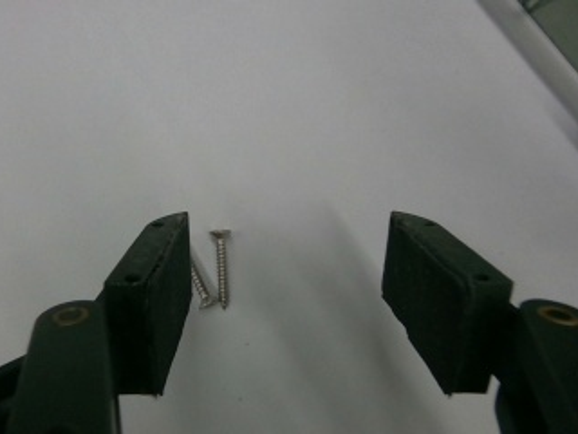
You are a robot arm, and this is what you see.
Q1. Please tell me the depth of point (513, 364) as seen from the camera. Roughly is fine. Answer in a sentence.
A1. That's 7 cm.

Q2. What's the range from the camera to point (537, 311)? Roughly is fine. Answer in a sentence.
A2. I'd estimate 7 cm.

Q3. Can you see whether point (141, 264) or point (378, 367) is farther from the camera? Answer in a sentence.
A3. Point (378, 367) is more distant.

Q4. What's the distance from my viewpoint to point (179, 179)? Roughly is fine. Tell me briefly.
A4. 13 cm, roughly.

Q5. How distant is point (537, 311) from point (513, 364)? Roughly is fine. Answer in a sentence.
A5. It's about 1 cm.

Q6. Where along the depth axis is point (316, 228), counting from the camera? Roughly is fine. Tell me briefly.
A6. 13 cm from the camera.

